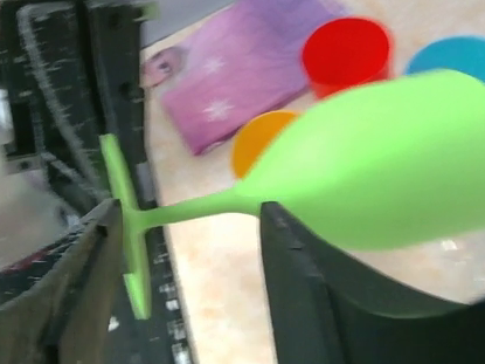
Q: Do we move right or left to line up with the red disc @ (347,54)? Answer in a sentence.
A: To bring the tool in line with the red disc @ (347,54), nudge it right.
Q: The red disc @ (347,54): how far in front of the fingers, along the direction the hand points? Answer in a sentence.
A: Along where the gripper points, the separation between its tips and the red disc @ (347,54) is 0.286 m.
